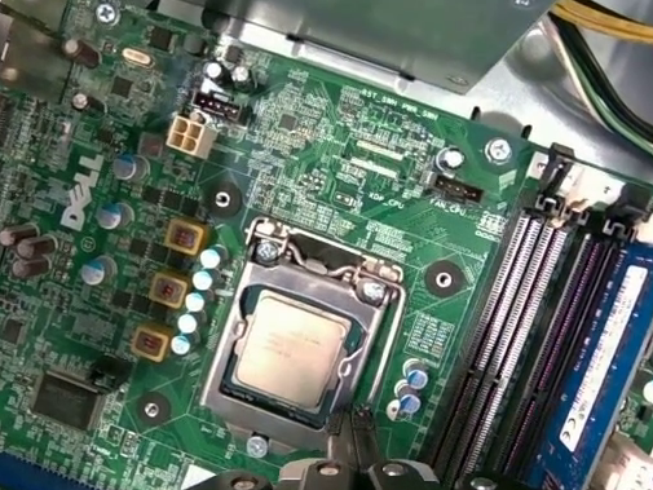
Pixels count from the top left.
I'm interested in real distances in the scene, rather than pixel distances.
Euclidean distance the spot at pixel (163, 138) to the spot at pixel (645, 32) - 0.14 m
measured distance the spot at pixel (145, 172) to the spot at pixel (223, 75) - 0.04 m
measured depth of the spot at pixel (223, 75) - 0.15 m
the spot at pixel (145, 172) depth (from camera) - 0.17 m
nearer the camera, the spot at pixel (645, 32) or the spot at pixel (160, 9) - the spot at pixel (645, 32)
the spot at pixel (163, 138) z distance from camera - 0.16 m
